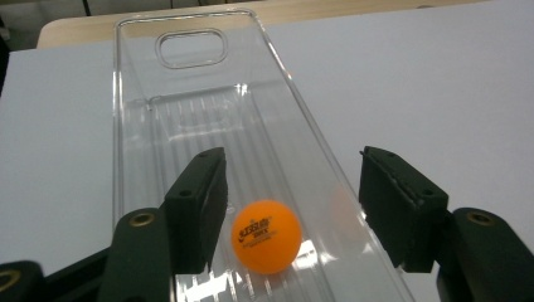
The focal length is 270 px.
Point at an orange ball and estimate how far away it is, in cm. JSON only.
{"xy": [266, 229], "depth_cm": 14.9}
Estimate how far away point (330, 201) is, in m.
0.200
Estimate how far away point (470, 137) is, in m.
0.249
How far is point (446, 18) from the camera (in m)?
0.377
